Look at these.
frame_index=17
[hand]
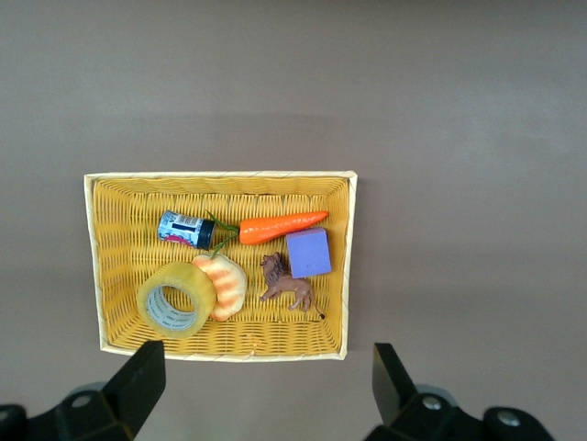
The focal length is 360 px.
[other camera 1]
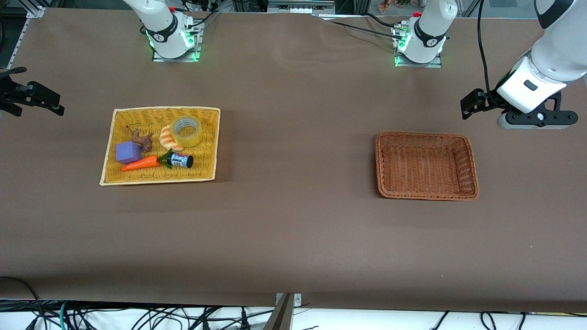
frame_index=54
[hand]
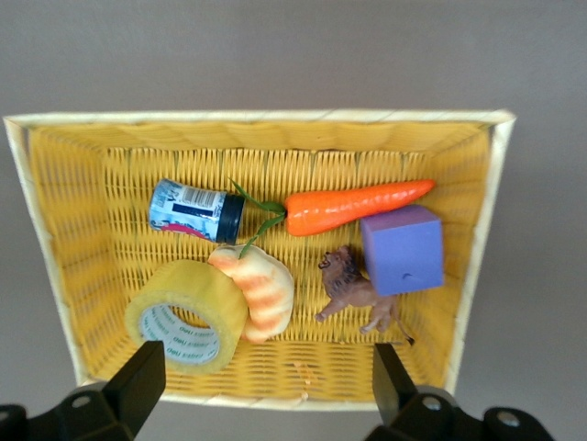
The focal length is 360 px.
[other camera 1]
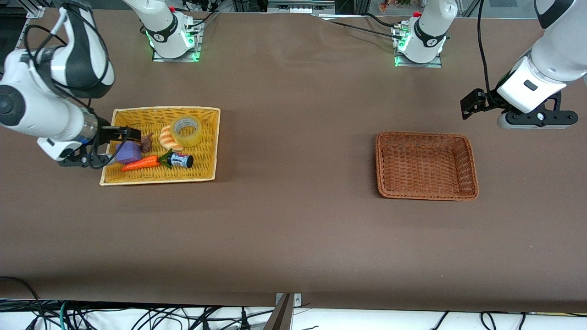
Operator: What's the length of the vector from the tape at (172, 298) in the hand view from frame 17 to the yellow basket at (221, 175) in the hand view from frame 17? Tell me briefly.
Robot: Close to 23.9 cm.
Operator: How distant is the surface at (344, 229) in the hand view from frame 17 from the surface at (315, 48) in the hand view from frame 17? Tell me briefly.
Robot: approx 27.9 cm
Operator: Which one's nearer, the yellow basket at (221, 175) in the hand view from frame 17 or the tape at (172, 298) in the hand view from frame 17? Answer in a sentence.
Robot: The yellow basket is closest.
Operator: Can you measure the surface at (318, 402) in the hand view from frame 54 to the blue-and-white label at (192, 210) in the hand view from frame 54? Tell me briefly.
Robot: About 23.2 cm, straight-line.
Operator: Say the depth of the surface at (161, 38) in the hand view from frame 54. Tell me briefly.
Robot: About 31.0 cm.
